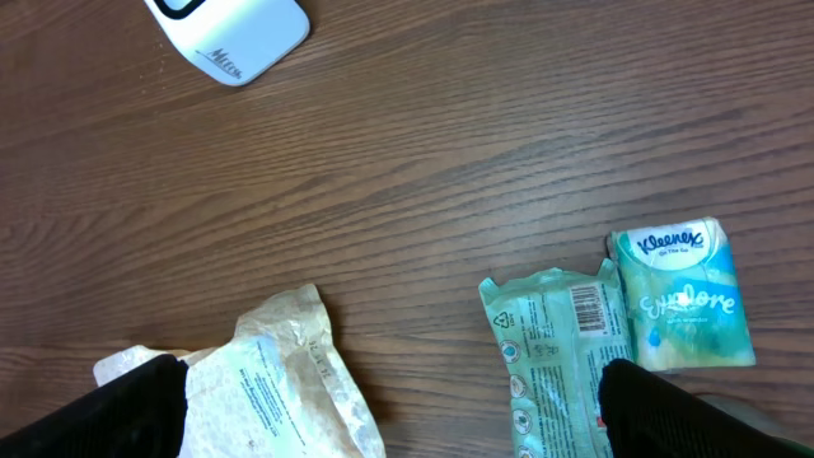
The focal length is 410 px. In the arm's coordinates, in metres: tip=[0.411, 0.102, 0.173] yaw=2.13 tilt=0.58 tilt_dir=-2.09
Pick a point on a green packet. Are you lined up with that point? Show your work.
Green packet: pixel (555, 311)
Where the gripper would land: (484, 305)
Gap right in the picture ≈ 0.040 m
Gap up in the picture ≈ -0.002 m
Picture right, in the arm's axes = (cos(yaw), sin(yaw)) = (cos(2.13), sin(2.13)) = (-0.531, 0.848)
Picture up, in the arm's axes = (-sin(yaw), cos(yaw)) = (-0.848, -0.531)
Move = gap right * picture right + gap up * picture up = 0.040 * (-0.531, 0.848) + (-0.002) * (-0.848, -0.531) = (-0.020, 0.035) m
Goal = tip + move = (0.411, 0.102) + (-0.020, 0.035) = (0.391, 0.137) m
Distance to move = sqrt((-0.020)^2 + 0.035^2) = 0.040 m
Lined up (within 0.02 m)? 0.040 >= 0.02, so no
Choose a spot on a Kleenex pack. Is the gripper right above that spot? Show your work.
Kleenex pack: pixel (674, 258)
Where the gripper would land: (484, 305)
Gap right in the picture ≈ 0.099 m
Gap up in the picture ≈ 0.028 m
Picture right, in the arm's axes = (cos(yaw), sin(yaw)) = (cos(2.13), sin(2.13)) = (-0.531, 0.848)
Picture up, in the arm's axes = (-sin(yaw), cos(yaw)) = (-0.848, -0.531)
Move = gap right * picture right + gap up * picture up = 0.099 * (-0.531, 0.848) + 0.028 * (-0.848, -0.531) = (-0.076, 0.069) m
Goal = tip + move = (0.411, 0.102) + (-0.076, 0.069) = (0.335, 0.171) m
Distance to move = sqrt((-0.076)^2 + 0.069^2) = 0.103 m
Lined up (within 0.02 m)? 0.103 >= 0.02, so no
